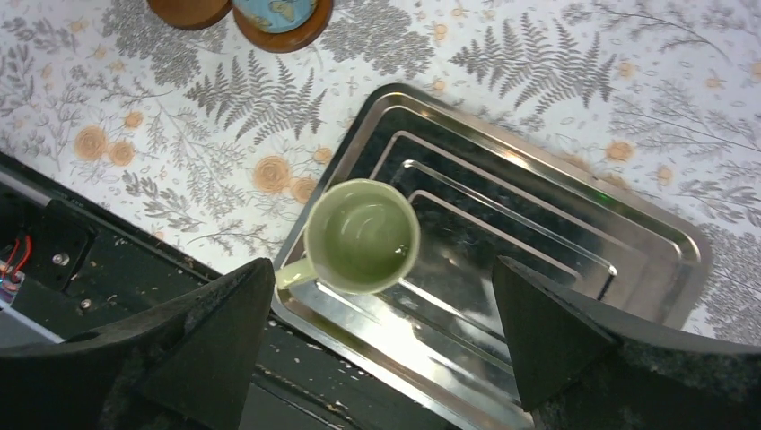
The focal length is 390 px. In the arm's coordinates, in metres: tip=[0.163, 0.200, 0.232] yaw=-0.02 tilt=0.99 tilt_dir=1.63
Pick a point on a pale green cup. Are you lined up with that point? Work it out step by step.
Pale green cup: pixel (360, 236)
Where the gripper would land if lowered straight down: (408, 265)
Gap right in the picture ≈ -0.053 m
Gap up in the picture ≈ 0.027 m
Picture right, in the arm's axes = (cos(yaw), sin(yaw)) = (cos(-0.02), sin(-0.02)) = (1.000, -0.020)
Picture up, in the arm's axes = (-sin(yaw), cos(yaw)) = (0.020, 1.000)
Move = gap right × picture right + gap up × picture up = -0.053 × (1.000, -0.020) + 0.027 × (0.020, 1.000) = (-0.052, 0.028) m
Goal = tip + move = (0.163, 0.200) + (-0.052, 0.028) = (0.111, 0.228) m
Length of the move = √((-0.052)² + 0.028²) = 0.059 m
Lined up (within 0.02 m)? 0.059 ≥ 0.02, so no
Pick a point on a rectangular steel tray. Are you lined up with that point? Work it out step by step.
Rectangular steel tray: pixel (502, 201)
Where the gripper would land if lowered straight down: (408, 265)
Gap right in the picture ≈ 0.085 m
Gap up in the picture ≈ 0.061 m
Picture right, in the arm's axes = (cos(yaw), sin(yaw)) = (cos(-0.02), sin(-0.02)) = (1.000, -0.020)
Picture up, in the arm's axes = (-sin(yaw), cos(yaw)) = (0.020, 1.000)
Move = gap right × picture right + gap up × picture up = 0.085 × (1.000, -0.020) + 0.061 × (0.020, 1.000) = (0.086, 0.059) m
Goal = tip + move = (0.163, 0.200) + (0.086, 0.059) = (0.249, 0.259) m
Length of the move = √(0.086² + 0.059²) = 0.104 m
Lined up (within 0.02 m)? 0.104 ≥ 0.02, so no
